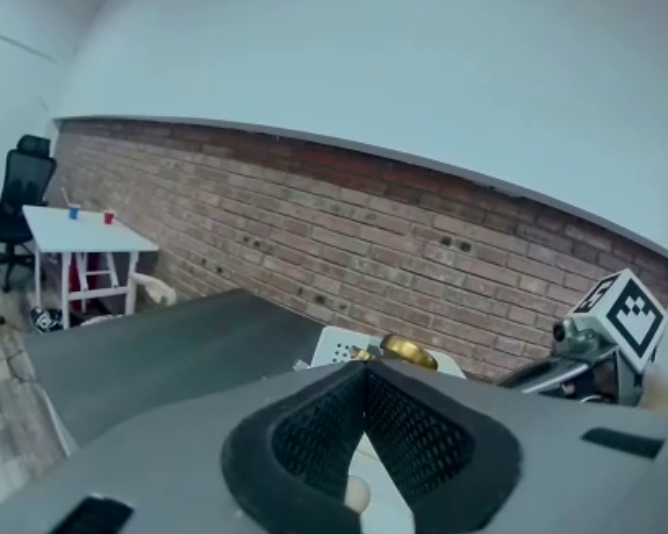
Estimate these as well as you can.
[request] What's the range from the camera to pixel 215,43, in millimetres?
[reply] Seen from the camera, pixel 215,43 lies at a depth of 910 millimetres.
[request] What's the range from the camera to pixel 511,395, in millimetres?
[reply] Seen from the camera, pixel 511,395 lies at a depth of 61 millimetres.
[request] What's the range from the camera to pixel 565,205, in millimetres?
[reply] Seen from the camera, pixel 565,205 lies at a depth of 567 millimetres.
